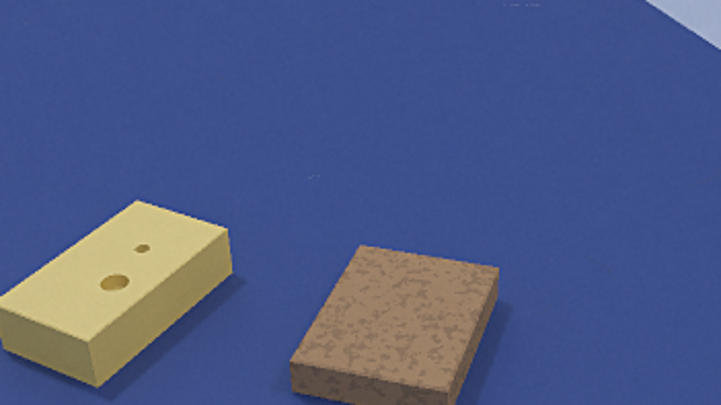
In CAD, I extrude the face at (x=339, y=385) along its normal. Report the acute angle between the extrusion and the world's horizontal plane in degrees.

0°

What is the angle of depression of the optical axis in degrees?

31°

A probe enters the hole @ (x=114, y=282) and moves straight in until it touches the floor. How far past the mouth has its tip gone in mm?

4 millimeters

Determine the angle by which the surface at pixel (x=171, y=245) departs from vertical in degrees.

90°

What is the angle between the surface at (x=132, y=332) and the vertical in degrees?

0°

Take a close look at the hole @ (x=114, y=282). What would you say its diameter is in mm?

9 millimeters

